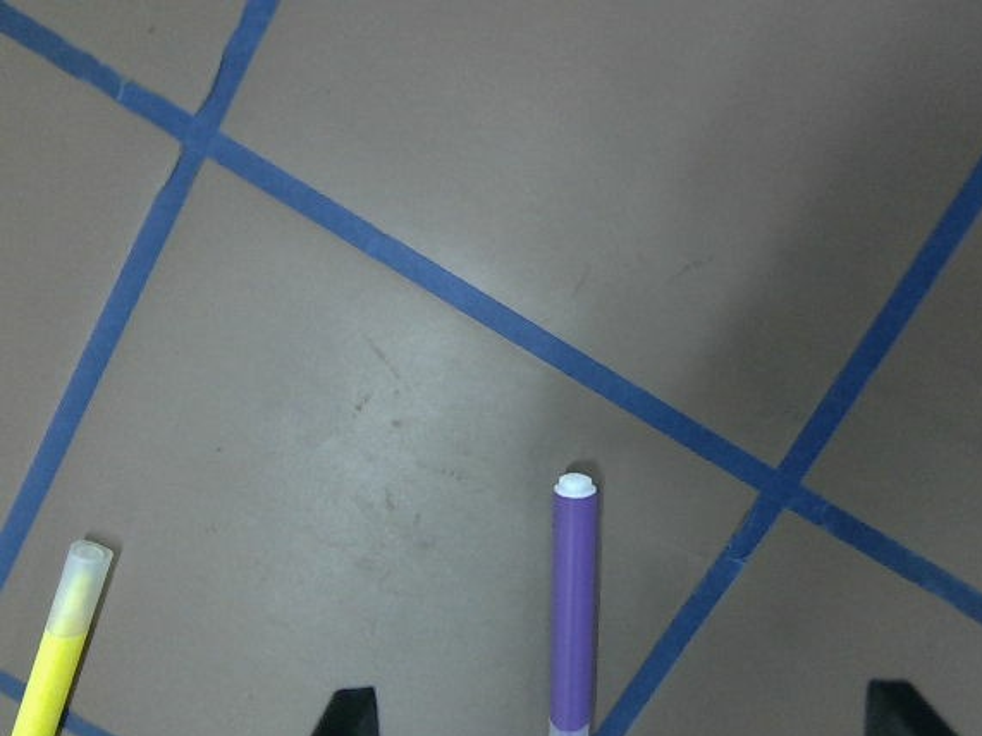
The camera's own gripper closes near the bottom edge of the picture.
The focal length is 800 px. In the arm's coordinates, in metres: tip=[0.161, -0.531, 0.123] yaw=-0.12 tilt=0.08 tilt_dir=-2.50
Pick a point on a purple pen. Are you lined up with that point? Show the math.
Purple pen: at (571, 644)
Spot straight below the gripper: (612, 506)
Offset right in the image: about -0.015 m
Offset up in the image: about -0.050 m
Image right, in the arm's axes = (cos(yaw), sin(yaw)) = (cos(-0.12), sin(-0.12)) = (0.993, -0.120)
Image up, in the arm's axes = (-sin(yaw), cos(yaw)) = (0.120, 0.993)
Move = offset right * image right + offset up * image up = -0.015 * (0.993, -0.120) + (-0.050) * (0.120, 0.993) = (-0.021, -0.048) m
Target = tip + move = (0.161, -0.531) + (-0.021, -0.048) = (0.140, -0.579) m
Length of the move = sqrt((-0.021)^2 + (-0.048)^2) = 0.052 m
Lined up (within 0.02 m)? 0.052 >= 0.02, so no
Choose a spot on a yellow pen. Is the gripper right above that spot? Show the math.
Yellow pen: at (52, 688)
Spot straight below the gripper: (612, 506)
Offset right in the image: about -0.225 m
Offset up in the image: about -0.073 m
Image right, in the arm's axes = (cos(yaw), sin(yaw)) = (cos(-0.12), sin(-0.12)) = (0.993, -0.120)
Image up, in the arm's axes = (-sin(yaw), cos(yaw)) = (0.120, 0.993)
Move = offset right * image right + offset up * image up = -0.225 * (0.993, -0.120) + (-0.073) * (0.120, 0.993) = (-0.232, -0.045) m
Target = tip + move = (0.161, -0.531) + (-0.232, -0.045) = (-0.071, -0.576) m
Length of the move = sqrt((-0.232)^2 + (-0.045)^2) = 0.236 m
Lined up (within 0.02 m)? 0.236 >= 0.02, so no
